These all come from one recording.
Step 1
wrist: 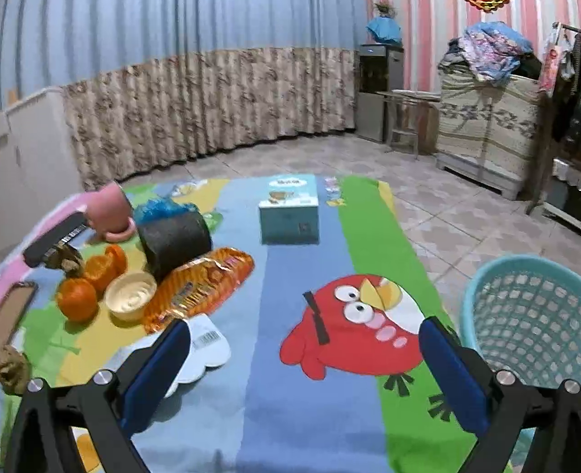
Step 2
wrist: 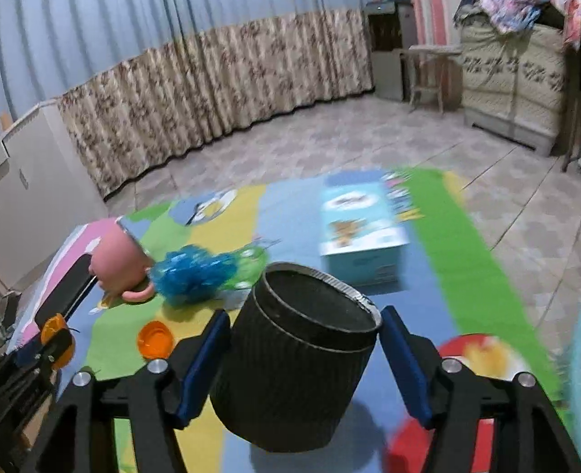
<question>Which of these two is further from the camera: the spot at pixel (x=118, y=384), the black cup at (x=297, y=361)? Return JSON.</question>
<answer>{"result": "black cup at (x=297, y=361)"}</answer>
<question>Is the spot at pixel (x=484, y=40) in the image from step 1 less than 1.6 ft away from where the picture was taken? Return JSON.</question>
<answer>{"result": false}</answer>
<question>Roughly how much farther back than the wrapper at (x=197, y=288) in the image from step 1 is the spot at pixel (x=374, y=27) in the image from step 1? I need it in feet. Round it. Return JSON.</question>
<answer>{"result_ft": 6}</answer>
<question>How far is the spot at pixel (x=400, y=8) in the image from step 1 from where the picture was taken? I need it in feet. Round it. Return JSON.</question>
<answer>{"result_ft": 6}</answer>
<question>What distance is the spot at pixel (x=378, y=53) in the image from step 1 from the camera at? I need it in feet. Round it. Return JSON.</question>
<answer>{"result_ft": 7}</answer>
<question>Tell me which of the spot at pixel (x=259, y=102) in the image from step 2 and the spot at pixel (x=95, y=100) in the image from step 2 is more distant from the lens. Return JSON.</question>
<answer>{"result": "spot at pixel (x=259, y=102) in the image from step 2"}</answer>
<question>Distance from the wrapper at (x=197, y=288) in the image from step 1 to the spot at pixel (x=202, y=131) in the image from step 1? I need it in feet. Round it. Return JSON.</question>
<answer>{"result_ft": 8}</answer>
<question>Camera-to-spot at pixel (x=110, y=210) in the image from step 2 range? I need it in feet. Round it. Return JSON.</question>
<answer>{"result_ft": 6}</answer>
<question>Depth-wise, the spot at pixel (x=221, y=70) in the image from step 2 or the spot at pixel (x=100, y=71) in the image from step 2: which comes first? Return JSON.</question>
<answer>{"result": "spot at pixel (x=100, y=71) in the image from step 2"}</answer>
